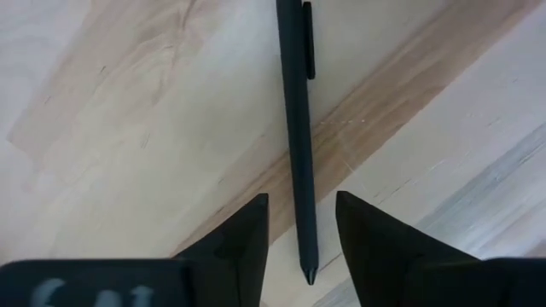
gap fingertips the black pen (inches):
3
